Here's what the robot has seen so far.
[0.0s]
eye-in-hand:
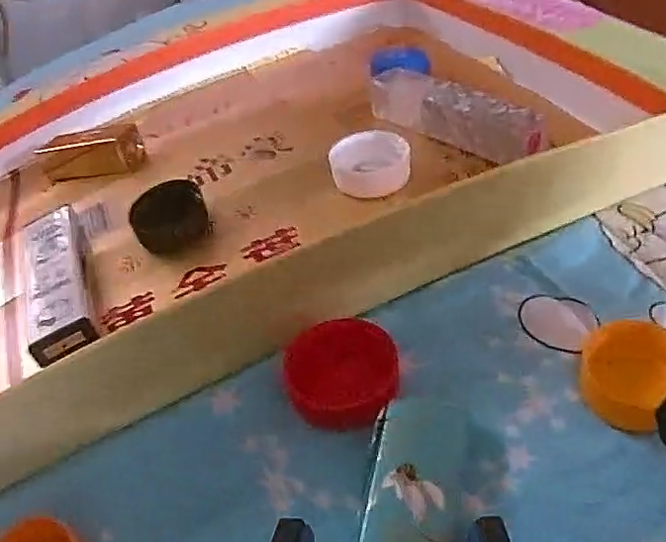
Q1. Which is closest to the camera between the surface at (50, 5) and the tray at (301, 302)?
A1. the tray at (301, 302)

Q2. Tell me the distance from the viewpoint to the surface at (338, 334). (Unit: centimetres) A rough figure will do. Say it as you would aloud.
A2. sixteen centimetres

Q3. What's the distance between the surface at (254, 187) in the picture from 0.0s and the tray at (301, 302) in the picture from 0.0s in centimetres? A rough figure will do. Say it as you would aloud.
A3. nine centimetres

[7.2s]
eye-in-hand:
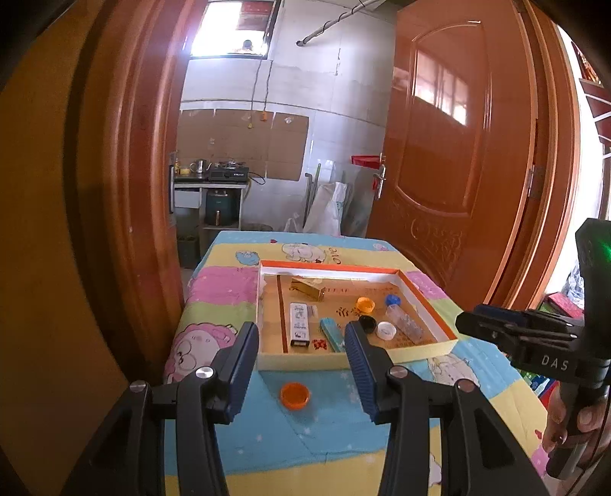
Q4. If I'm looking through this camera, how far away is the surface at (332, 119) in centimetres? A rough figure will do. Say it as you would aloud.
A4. one hundred ninety-five centimetres

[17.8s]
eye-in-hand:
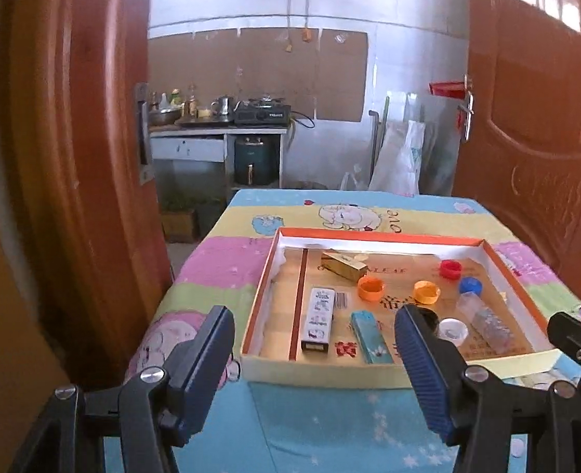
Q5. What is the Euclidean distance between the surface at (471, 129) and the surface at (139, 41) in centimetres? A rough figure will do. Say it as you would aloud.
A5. one hundred twelve centimetres

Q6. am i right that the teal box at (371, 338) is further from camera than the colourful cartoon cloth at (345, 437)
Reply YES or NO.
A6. YES

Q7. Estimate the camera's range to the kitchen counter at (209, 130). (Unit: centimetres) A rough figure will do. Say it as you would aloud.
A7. one hundred sixty-seven centimetres

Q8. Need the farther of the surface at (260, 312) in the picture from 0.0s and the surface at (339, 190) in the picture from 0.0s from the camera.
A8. the surface at (339, 190) in the picture from 0.0s

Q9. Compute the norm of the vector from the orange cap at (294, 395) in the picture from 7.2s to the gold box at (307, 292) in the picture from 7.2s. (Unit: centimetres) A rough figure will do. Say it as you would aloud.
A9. twenty-one centimetres

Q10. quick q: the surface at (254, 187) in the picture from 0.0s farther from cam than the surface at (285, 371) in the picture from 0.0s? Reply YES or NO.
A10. YES

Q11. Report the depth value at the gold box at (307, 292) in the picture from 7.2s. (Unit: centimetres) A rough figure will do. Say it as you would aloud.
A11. forty centimetres

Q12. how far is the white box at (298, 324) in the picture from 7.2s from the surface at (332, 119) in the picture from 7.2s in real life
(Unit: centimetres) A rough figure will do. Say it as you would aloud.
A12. two hundred twenty-five centimetres

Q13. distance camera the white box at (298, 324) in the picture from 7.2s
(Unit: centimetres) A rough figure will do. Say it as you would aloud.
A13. thirty-two centimetres

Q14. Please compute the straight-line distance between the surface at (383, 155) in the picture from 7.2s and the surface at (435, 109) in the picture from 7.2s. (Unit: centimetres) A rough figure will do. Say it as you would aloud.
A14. forty-four centimetres

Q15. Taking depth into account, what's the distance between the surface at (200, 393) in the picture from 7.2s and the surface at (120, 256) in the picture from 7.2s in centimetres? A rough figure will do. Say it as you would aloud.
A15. eighteen centimetres

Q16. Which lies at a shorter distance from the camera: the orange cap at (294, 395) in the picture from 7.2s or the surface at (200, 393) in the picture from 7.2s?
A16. the surface at (200, 393) in the picture from 7.2s

